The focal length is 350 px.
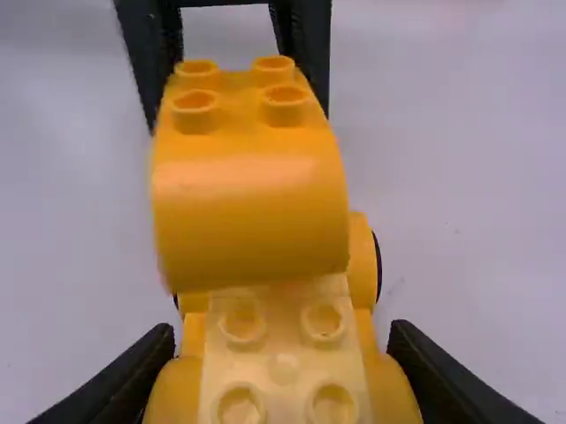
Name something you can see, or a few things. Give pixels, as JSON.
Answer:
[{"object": "black wheel", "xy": [379, 266]}]

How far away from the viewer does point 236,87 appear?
0.085 meters

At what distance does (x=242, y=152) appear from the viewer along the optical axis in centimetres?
6.5

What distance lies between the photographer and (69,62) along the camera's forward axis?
23.9 centimetres

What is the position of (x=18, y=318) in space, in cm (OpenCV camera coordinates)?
(-8.9, 3.4, 11.4)

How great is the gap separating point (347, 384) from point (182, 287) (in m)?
0.036

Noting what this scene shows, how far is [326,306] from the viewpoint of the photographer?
2.73 inches

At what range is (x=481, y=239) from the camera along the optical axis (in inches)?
5.59

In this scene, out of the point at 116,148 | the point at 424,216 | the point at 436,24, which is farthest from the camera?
the point at 436,24

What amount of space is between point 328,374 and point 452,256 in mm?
95

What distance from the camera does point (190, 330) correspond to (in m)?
0.072

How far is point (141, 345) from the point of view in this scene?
0.078m

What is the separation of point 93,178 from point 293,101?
124 mm

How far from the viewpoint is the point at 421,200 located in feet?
0.513

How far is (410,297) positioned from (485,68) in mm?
211

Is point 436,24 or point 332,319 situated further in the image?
point 436,24

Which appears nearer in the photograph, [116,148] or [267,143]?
[267,143]

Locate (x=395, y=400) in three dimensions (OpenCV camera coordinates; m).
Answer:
(0.021, 0.035, 0.065)
